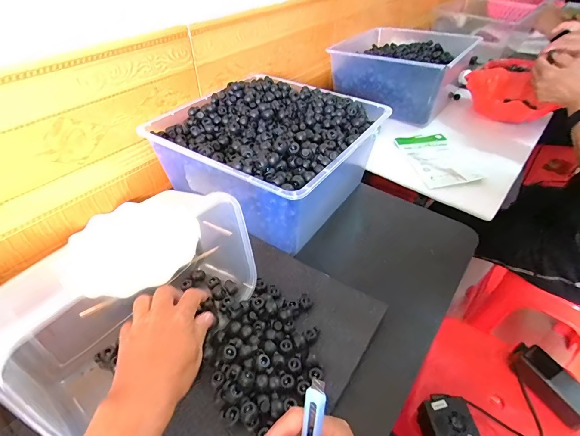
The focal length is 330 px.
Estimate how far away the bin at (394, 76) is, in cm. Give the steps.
Edge pixels: (326, 50), (466, 67)
Physical span: about 36.6 cm
Span in pixels = sqrt((466 - 326)^2 + (67 - 50)^2) = 141 px
Depth = focal length * physical span / span in pixels = 330 * 36.6 / 141 = 85.7 cm
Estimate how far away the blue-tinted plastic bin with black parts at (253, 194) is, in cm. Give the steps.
Edge pixels: (136, 132), (379, 132)
Physical span: about 41.4 cm
Span in pixels = 379 - 136 = 243 px
Depth = focal length * physical span / span in pixels = 330 * 41.4 / 243 = 56.2 cm
